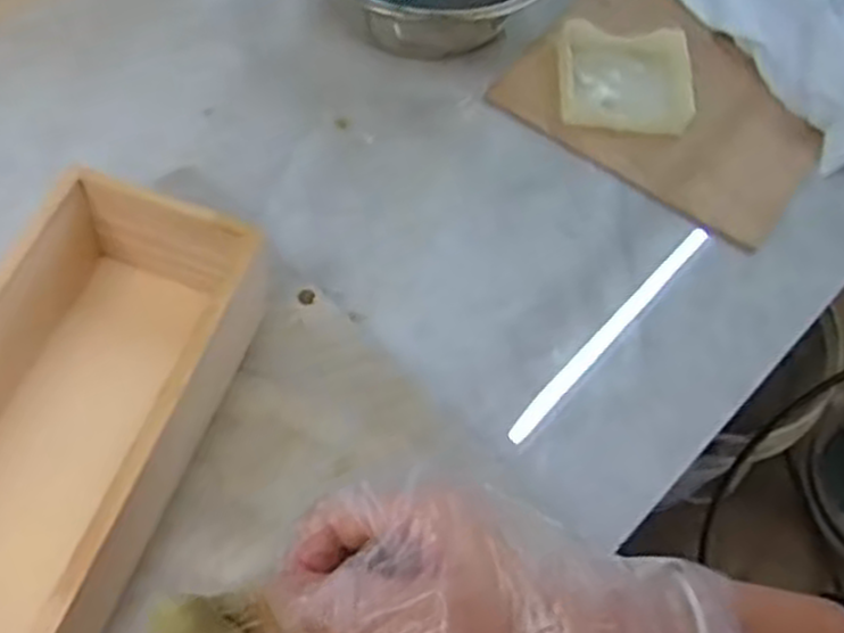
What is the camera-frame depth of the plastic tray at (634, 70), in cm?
54.2
